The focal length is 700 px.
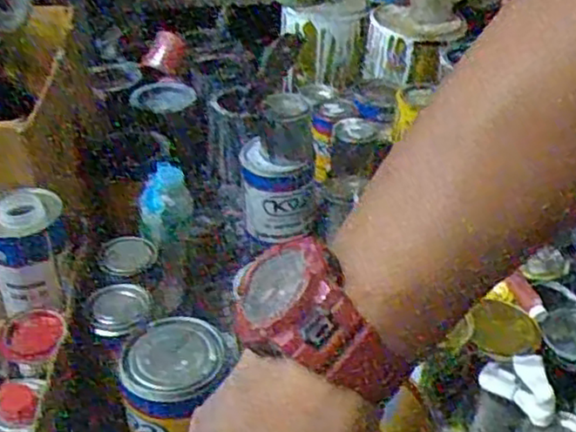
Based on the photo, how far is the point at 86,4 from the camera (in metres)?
1.035

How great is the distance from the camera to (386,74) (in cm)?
118.6

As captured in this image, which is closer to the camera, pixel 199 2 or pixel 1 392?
pixel 1 392

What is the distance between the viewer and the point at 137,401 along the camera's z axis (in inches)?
24.67

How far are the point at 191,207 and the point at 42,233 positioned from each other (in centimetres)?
17.3

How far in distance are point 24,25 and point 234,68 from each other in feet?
1.499

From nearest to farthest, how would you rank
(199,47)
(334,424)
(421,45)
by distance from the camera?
(334,424), (421,45), (199,47)

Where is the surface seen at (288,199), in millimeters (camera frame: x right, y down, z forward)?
(0, -22, 959)

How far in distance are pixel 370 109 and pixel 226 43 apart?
1.053 feet

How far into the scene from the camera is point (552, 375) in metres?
0.730

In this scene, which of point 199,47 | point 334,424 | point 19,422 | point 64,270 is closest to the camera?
point 334,424

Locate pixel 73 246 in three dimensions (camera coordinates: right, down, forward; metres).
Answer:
(-0.222, 0.032, 0.715)

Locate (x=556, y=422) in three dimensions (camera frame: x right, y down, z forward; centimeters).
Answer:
(26.0, 20.0, 67.8)

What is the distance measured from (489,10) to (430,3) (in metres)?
0.167

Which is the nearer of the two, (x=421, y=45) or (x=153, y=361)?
(x=153, y=361)

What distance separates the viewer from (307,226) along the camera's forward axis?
0.989 meters

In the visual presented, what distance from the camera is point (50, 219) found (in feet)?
2.330

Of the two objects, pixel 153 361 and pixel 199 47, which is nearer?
pixel 153 361

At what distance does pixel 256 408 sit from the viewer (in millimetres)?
294

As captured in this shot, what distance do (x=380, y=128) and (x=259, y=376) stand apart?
0.783 meters

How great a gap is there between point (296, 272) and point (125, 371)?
0.395 meters

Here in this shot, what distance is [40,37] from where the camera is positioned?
0.926m

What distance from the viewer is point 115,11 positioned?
106.0cm
